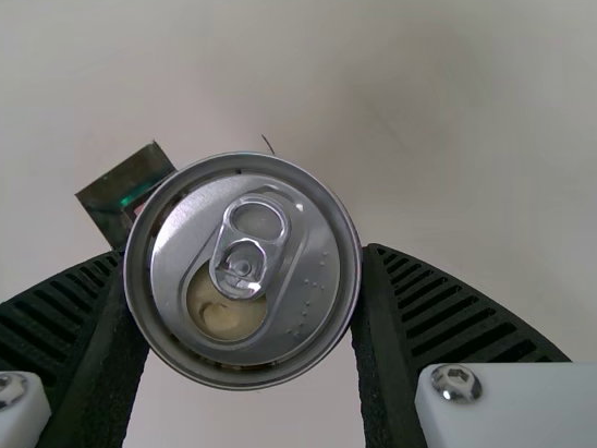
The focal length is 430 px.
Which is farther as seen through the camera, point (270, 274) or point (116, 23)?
point (116, 23)

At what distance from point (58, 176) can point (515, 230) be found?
0.282 metres

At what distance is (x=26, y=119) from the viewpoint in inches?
10.29

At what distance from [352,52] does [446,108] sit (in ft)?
0.226

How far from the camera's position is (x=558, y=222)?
0.265 meters

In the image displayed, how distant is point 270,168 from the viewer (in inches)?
3.98

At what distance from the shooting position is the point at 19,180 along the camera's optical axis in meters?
0.256

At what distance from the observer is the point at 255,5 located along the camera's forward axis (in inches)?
10.86

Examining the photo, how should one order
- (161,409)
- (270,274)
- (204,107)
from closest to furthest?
1. (270,274)
2. (161,409)
3. (204,107)

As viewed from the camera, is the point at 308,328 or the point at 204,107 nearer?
the point at 308,328

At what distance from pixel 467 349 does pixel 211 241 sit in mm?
57

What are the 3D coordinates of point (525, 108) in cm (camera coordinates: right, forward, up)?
(14.3, 27.3, 7.3)

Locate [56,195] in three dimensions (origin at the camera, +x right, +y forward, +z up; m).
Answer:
(-0.149, 0.256, 0.017)

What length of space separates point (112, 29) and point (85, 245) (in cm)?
14.0

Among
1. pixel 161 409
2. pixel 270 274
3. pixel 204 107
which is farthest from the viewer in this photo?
pixel 204 107

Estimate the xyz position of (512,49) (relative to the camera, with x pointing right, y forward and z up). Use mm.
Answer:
(137, 278, 112)

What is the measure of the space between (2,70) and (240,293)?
27.1cm

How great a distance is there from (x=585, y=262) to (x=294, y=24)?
0.233 metres

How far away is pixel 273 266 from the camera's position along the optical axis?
9.4 centimetres

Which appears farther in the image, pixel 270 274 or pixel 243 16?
pixel 243 16

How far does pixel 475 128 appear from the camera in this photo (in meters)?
0.271

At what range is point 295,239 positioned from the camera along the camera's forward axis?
98 mm

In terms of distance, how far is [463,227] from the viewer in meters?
0.262
